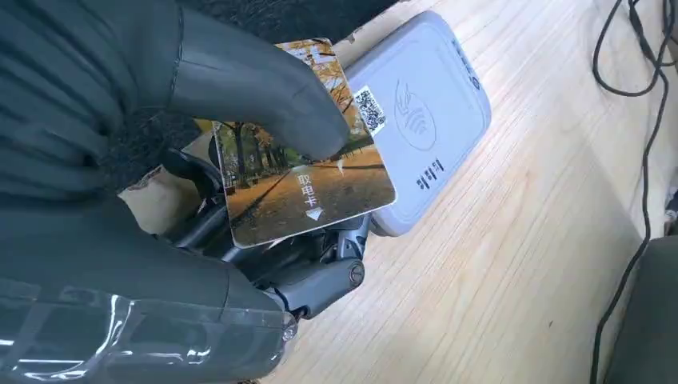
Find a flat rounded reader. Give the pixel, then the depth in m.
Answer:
(416, 112), 0.190 m

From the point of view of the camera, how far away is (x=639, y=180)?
0.43 meters

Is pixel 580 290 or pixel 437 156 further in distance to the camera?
pixel 580 290

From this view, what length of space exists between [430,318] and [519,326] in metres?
0.10

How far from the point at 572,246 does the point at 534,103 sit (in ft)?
0.47

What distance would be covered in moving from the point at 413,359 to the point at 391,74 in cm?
16.8

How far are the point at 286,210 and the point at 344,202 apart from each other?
0.82 inches

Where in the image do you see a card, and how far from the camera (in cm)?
[308, 193], 12.4 cm

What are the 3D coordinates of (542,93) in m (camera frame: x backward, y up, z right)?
(-0.323, 0.096, 0.190)

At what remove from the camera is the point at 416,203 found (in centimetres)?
18.6

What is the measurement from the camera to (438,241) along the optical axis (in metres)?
0.23

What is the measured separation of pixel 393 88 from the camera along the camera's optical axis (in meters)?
0.18

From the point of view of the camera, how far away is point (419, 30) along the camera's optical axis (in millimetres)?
204

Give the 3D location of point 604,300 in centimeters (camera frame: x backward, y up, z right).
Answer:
(-35.9, -11.1, 27.8)

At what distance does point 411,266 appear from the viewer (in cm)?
21.7

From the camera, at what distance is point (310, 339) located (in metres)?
0.17

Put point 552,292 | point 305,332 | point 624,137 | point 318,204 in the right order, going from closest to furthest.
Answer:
point 318,204, point 305,332, point 552,292, point 624,137

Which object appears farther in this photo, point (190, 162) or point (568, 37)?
point (568, 37)

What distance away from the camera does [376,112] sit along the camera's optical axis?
0.579ft
